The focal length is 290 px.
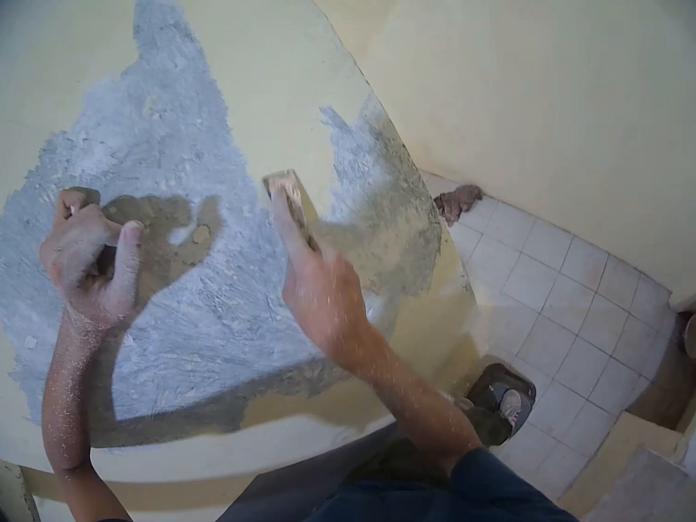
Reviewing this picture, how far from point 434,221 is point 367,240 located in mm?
210

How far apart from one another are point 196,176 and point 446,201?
2205 mm

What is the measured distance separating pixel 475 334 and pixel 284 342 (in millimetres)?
1685

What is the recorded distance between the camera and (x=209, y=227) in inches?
9.86

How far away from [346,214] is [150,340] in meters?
0.293

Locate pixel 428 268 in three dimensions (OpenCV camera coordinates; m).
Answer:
(0.198, 0.019, 0.683)

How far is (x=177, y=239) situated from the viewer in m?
0.232

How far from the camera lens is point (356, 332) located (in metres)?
0.263

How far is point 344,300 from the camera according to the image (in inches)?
10.43

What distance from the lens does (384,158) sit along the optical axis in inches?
14.96

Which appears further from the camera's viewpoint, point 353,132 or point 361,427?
point 361,427

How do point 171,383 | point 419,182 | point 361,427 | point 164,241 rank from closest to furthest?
point 164,241
point 171,383
point 419,182
point 361,427

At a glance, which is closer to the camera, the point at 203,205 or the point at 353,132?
the point at 203,205

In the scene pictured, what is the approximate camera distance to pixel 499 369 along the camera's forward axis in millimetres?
1623

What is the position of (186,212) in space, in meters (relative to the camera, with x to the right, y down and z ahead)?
(-0.147, -0.043, 0.227)

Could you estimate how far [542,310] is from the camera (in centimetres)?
164.7

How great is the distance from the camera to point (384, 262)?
0.512m

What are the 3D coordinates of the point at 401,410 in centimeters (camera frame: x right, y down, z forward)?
(5.8, 16.5, 28.2)

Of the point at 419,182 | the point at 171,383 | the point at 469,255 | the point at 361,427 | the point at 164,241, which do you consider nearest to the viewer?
the point at 164,241

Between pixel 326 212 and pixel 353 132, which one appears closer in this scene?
pixel 353 132

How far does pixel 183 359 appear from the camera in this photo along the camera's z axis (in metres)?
0.298

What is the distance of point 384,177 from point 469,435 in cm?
37.8

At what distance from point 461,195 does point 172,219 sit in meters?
2.145
